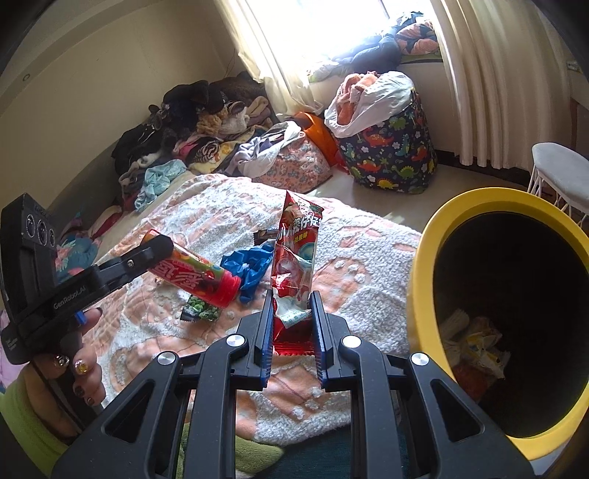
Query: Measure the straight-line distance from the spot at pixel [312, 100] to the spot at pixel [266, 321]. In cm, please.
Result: A string stretched from the spot at pixel [312, 100] to the spot at pixel [266, 321] would measure 176.7 centimeters.
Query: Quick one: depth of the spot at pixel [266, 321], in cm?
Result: The range from the camera to the spot at pixel [266, 321] is 9.1 centimeters.
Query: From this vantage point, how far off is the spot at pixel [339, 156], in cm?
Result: The spot at pixel [339, 156] appears at a camera distance of 150.6 centimeters.
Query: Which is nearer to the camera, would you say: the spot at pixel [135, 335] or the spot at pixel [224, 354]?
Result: Comparing how far the spot at pixel [135, 335] and the spot at pixel [224, 354] are from the camera, the nearer is the spot at pixel [224, 354].
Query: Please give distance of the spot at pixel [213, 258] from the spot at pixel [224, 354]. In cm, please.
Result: Going straight from the spot at pixel [213, 258] to the spot at pixel [224, 354] covers 28.8 centimeters.
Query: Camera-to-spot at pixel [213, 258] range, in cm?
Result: The estimated depth of the spot at pixel [213, 258] from the camera is 33.8 centimeters.
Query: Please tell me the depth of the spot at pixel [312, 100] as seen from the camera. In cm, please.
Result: In camera coordinates, the spot at pixel [312, 100] has a depth of 146.1 centimeters.
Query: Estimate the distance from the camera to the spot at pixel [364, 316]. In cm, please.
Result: The distance from the camera to the spot at pixel [364, 316] is 19.6 centimeters.
